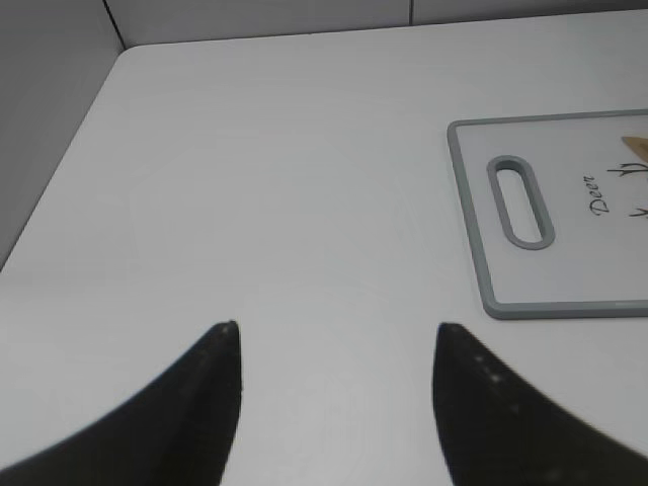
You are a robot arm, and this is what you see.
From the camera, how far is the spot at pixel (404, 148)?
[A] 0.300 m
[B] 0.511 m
B
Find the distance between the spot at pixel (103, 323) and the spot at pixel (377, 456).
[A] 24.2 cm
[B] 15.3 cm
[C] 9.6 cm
A
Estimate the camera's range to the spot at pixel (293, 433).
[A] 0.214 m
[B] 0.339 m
B
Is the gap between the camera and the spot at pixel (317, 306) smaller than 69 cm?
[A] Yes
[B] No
A
